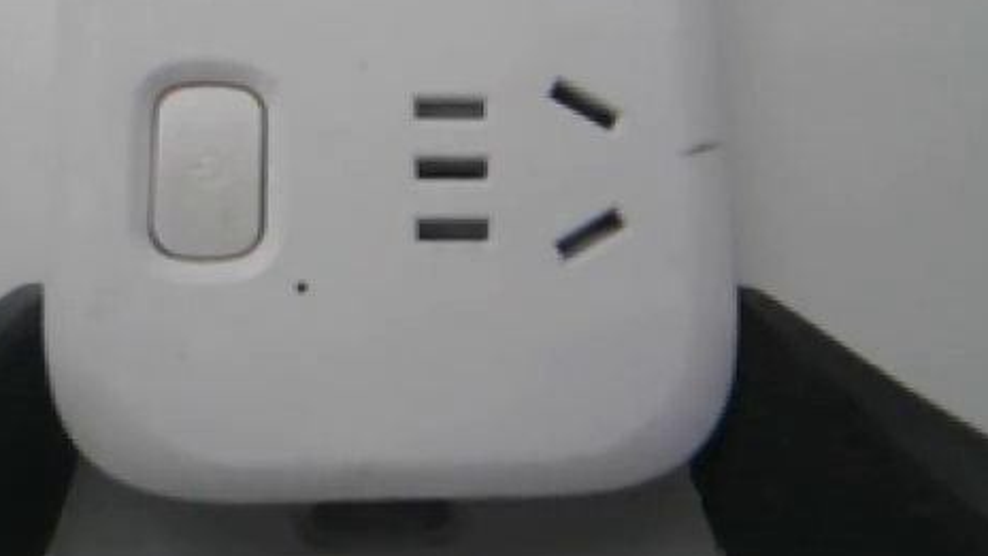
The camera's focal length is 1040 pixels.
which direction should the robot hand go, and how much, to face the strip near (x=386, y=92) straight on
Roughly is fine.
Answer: 0 centimetres left, then 4 centimetres up
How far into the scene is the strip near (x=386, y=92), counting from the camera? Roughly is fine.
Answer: approximately 10 centimetres
